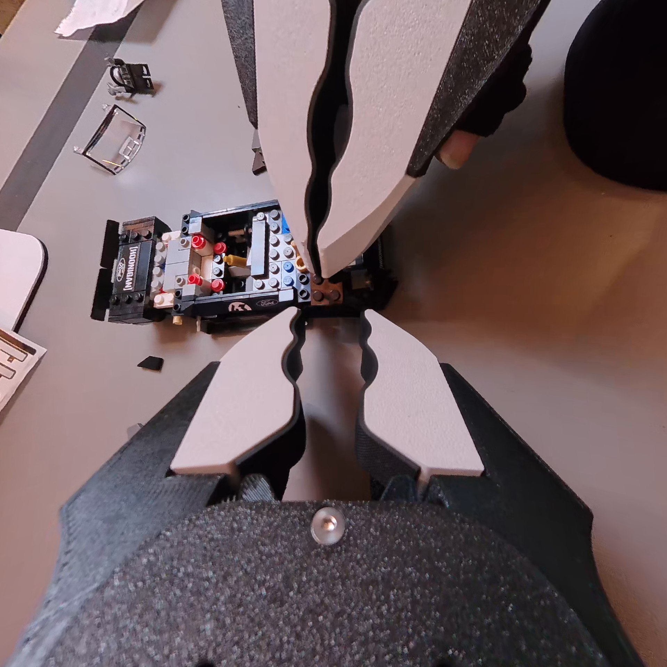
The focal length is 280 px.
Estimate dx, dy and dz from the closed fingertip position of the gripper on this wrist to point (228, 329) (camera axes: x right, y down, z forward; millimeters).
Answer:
(-64, 7, 30)

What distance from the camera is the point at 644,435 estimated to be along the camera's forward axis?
119 millimetres

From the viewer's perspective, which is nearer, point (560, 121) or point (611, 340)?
point (611, 340)

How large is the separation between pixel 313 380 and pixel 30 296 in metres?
0.237

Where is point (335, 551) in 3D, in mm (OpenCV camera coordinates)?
(0, 36, 46)

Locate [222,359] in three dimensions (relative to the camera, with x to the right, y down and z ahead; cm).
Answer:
(-3.7, 0.9, 9.3)

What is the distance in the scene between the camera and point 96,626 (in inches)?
1.50

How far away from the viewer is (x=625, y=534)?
0.113 metres

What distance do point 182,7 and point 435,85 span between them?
33.9 cm

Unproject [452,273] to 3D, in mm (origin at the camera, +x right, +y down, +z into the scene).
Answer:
(64, -33, 152)

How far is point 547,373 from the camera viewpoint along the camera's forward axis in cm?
13.2

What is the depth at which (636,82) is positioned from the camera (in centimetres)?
13.4

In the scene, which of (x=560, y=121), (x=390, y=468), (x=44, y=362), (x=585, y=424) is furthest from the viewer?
(x=44, y=362)

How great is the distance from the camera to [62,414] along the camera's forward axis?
185 mm

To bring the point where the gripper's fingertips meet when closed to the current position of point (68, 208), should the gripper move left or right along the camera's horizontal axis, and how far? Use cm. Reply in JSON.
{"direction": "left", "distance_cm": 21.5}

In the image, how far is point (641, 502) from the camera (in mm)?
114

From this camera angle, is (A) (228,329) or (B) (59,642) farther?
(A) (228,329)

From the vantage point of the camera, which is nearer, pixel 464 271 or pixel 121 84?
pixel 464 271

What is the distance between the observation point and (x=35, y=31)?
302mm

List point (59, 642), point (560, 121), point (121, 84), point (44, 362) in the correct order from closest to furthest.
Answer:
point (59, 642)
point (560, 121)
point (44, 362)
point (121, 84)

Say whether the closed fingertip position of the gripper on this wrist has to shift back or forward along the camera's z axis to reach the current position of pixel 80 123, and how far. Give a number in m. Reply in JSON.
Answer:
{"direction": "forward", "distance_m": 0.106}

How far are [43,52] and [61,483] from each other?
1.384 ft

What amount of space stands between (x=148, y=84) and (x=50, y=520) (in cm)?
32.8

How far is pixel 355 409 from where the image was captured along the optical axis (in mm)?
147

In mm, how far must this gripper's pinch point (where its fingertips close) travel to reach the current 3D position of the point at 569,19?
231

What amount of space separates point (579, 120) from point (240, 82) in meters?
0.169

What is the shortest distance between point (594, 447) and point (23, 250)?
1.289 ft
